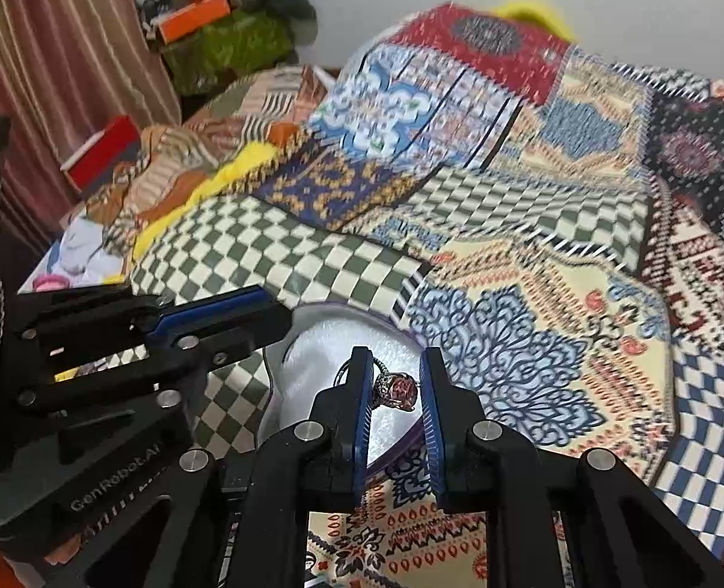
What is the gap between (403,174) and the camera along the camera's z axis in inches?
13.64

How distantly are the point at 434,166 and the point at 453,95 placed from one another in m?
0.120

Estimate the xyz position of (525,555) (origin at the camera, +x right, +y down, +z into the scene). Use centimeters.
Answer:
(2.5, 4.3, 4.5)

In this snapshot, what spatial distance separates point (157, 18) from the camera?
1.061m

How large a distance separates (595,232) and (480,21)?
17.92 inches

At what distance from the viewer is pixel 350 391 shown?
0.320ft

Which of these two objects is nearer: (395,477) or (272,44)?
(395,477)

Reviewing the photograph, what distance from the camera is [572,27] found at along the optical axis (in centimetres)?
81.3

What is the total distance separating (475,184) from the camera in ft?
1.081

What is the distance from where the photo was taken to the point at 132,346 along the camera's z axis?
13.2cm

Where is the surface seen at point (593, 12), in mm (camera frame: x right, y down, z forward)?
(702, -861, 725)

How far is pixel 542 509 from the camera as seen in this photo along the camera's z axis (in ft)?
0.177

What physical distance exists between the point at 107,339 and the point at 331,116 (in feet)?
1.107

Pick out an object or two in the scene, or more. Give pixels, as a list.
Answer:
- striped curtain (29, 26)
- red stone (396, 391)

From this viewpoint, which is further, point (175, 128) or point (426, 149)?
point (175, 128)

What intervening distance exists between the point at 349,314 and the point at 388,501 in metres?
0.102

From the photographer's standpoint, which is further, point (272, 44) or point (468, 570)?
point (272, 44)

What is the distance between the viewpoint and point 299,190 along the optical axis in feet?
1.030
